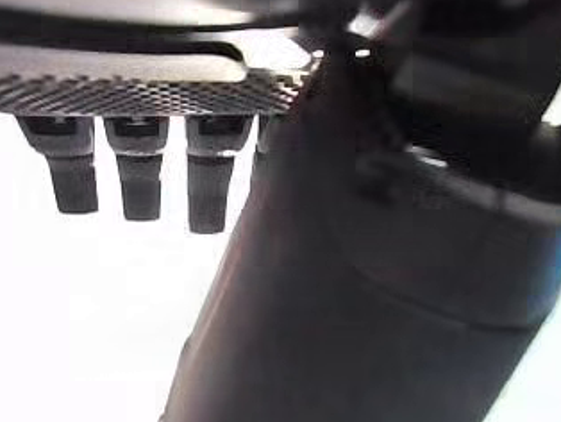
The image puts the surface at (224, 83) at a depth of 7.5 centimeters.
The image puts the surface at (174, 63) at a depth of 6.3 centimeters.
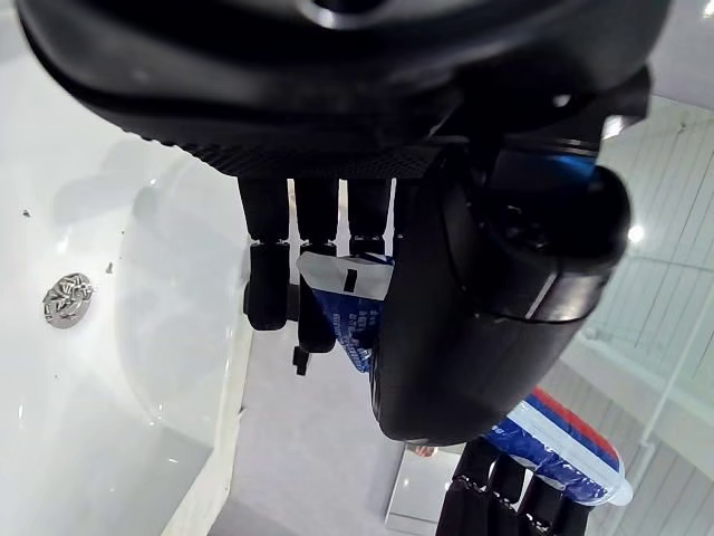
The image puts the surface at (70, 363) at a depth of 36.6 centimeters.
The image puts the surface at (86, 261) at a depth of 35.5 centimeters.
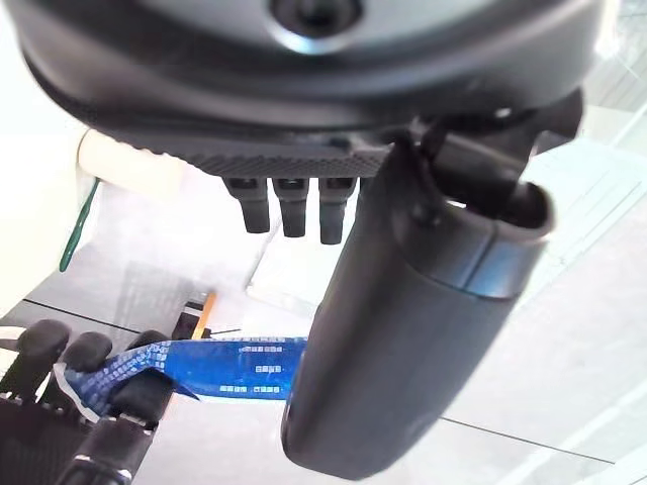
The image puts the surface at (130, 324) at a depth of 70.6 centimeters.
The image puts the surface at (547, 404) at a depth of 81.8 centimeters.
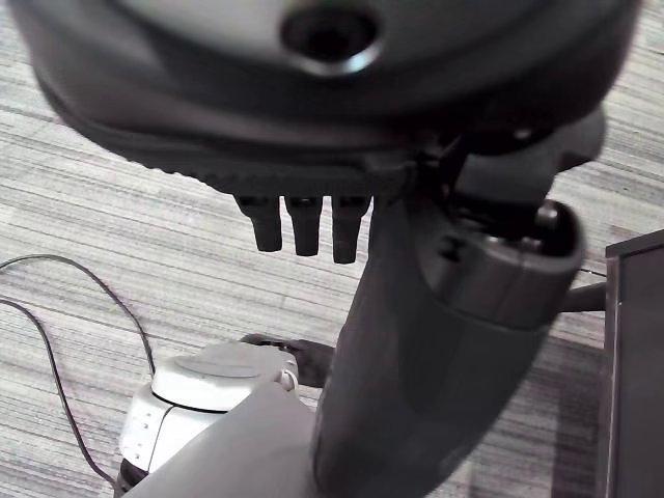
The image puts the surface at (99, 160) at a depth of 63.8 centimeters.
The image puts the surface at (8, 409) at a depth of 52.8 centimeters.
